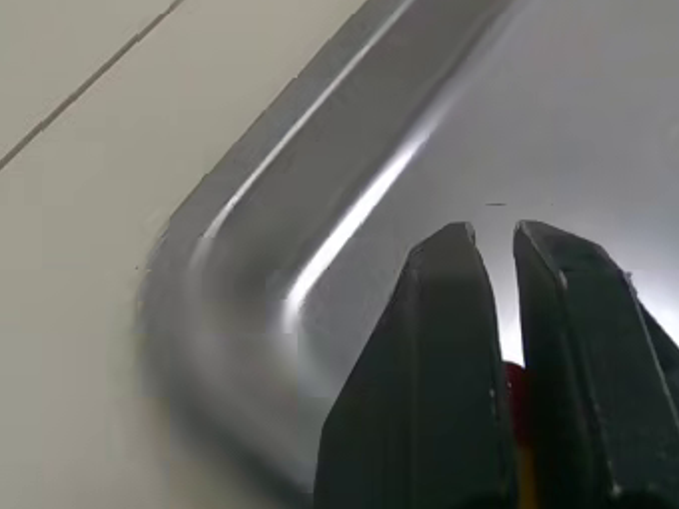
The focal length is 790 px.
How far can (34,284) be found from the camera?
0.681 feet

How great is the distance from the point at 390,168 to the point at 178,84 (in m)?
0.071

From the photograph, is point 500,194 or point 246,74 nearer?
point 500,194

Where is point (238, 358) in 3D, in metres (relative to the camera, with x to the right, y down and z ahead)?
(-0.020, 0.022, 0.172)

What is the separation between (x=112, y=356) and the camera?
193 mm

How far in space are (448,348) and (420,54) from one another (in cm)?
15.2

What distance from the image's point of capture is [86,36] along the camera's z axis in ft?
0.814

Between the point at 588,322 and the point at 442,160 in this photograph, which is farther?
the point at 442,160

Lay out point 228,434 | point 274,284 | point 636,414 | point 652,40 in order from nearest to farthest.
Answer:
point 636,414
point 228,434
point 274,284
point 652,40

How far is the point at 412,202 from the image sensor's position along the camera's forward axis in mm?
201

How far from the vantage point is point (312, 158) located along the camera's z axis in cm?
19.1

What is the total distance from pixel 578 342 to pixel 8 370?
0.530 ft

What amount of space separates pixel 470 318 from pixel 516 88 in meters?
0.154

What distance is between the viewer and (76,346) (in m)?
0.196

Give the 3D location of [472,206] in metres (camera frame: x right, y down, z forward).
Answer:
(0.034, -0.012, 0.198)

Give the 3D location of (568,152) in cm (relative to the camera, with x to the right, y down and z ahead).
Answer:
(6.0, -2.6, 20.1)

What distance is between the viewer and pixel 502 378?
0.067 metres

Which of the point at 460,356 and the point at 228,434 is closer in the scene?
the point at 460,356

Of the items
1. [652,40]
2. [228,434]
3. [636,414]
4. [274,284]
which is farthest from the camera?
[652,40]

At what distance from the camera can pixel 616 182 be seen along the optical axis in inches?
7.67

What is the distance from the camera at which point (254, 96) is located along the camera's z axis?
0.226 meters

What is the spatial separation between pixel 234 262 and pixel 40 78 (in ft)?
0.346

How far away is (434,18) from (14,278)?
5.01 inches
